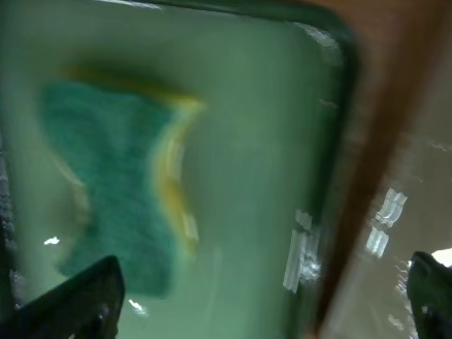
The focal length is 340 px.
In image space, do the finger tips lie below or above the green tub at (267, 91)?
Below.
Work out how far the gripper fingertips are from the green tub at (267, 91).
Roughly 10.6 cm.
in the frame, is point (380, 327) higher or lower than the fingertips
Lower.
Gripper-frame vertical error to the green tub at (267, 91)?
Up 2.3 cm.
